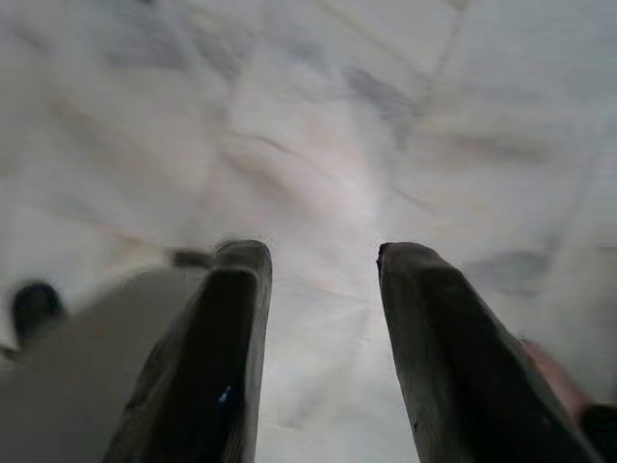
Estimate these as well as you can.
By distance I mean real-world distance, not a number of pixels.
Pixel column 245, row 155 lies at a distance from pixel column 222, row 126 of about 0.06 meters.
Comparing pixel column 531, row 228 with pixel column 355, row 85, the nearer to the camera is pixel column 355, row 85.
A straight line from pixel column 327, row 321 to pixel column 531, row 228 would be 0.51 meters long.
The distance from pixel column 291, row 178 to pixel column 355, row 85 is 0.18 meters.
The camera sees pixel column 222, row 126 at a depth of 0.61 meters.
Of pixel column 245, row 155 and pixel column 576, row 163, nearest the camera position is pixel column 245, row 155.
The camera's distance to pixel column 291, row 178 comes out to 0.64 meters.
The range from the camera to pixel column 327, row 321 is 0.67 meters.
